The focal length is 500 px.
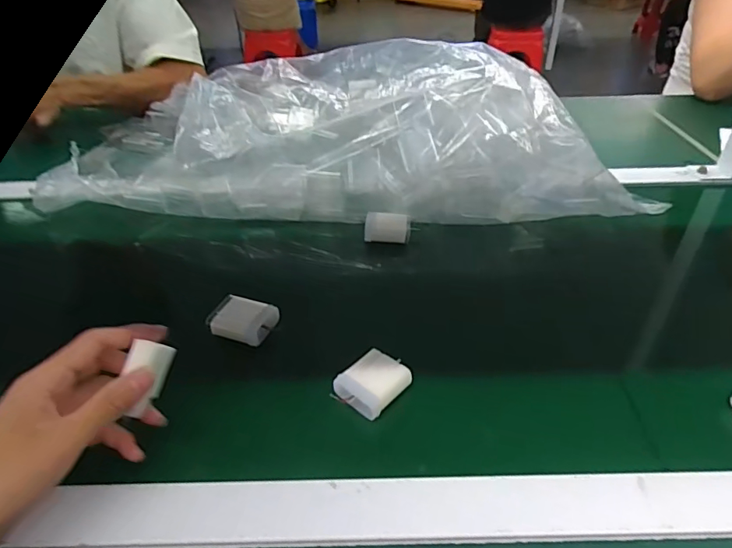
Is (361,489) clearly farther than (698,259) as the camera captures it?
No

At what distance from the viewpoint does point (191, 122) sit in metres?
0.648

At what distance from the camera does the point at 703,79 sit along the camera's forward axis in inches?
33.84

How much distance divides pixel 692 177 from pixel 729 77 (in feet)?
1.070

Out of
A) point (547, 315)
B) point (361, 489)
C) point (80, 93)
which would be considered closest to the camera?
point (361, 489)

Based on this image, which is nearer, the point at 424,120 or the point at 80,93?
the point at 424,120

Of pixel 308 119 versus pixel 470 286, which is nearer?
pixel 470 286

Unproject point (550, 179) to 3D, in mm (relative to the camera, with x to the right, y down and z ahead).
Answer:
(209, -107, 565)

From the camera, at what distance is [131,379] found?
0.315 m

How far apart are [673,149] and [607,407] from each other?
71.7 cm

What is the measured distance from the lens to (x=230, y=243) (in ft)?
2.069

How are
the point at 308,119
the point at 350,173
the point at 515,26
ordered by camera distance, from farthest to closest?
1. the point at 515,26
2. the point at 308,119
3. the point at 350,173

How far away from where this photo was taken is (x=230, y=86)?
79.8 centimetres

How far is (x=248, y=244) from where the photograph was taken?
63.2cm

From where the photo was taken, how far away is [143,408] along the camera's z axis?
0.336 m

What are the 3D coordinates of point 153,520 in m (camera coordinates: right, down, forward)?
(-0.141, 0.164, 0.333)

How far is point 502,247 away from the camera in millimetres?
615

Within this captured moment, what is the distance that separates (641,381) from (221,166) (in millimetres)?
530

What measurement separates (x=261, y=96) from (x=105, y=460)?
59.3cm

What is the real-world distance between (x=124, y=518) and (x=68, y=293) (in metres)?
0.505

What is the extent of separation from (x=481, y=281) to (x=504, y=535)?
34.8 centimetres

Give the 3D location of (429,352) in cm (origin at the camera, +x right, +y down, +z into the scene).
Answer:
(7.6, 9.4, 59.9)

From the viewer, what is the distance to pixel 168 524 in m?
0.338
